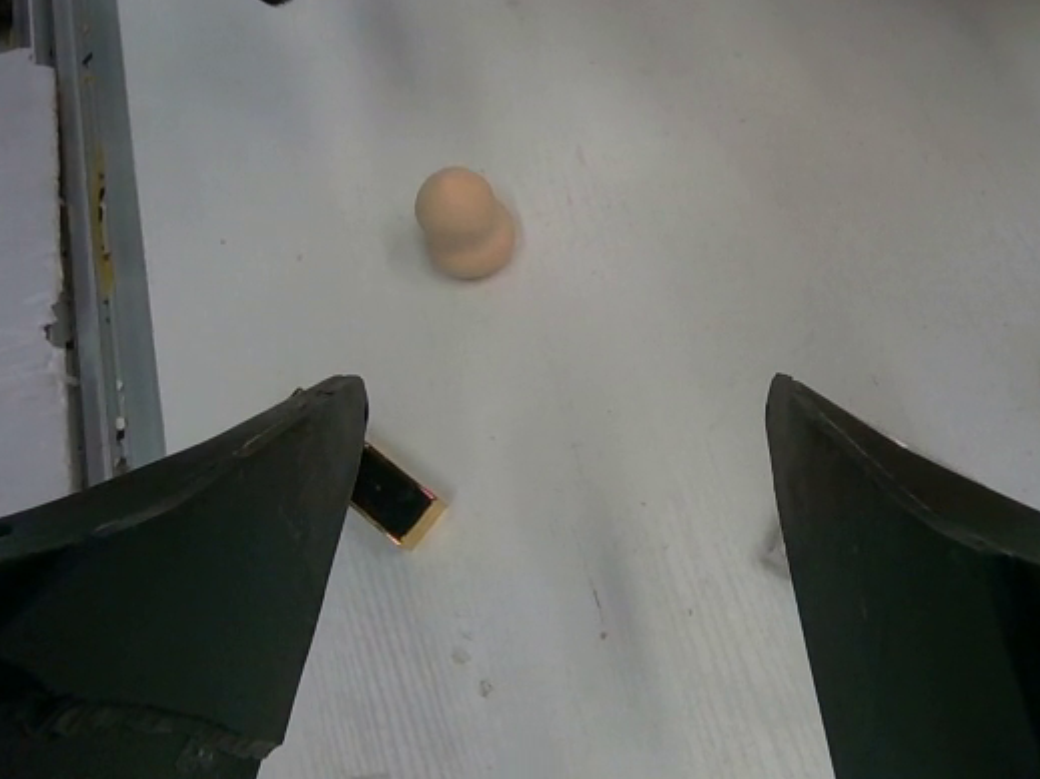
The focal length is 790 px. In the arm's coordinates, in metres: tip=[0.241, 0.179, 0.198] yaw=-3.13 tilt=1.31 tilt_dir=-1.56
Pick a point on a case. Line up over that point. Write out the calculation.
Case: pixel (395, 503)
Going straight down, the gripper lands at: (570, 536)
Offset right in the image ≈ -0.066 m
Offset up in the image ≈ 0.008 m
Image right, in the arm's axes = (cos(yaw), sin(yaw)) = (cos(-3.13), sin(-3.13)) = (-1.000, -0.012)
Image up, in the arm's axes = (-sin(yaw), cos(yaw)) = (0.012, -1.000)
Move = offset right × image right + offset up × image up = -0.066 × (-1.000, -0.012) + 0.008 × (0.012, -1.000) = (0.066, -0.007) m
Goal = tip + move = (0.241, 0.179) + (0.066, -0.007) = (0.307, 0.172) m
Length of the move = √(0.066² + (-0.007)²) = 0.066 m
Lined up before the move (within 0.02 m)? 0.066 ≥ 0.02, so no
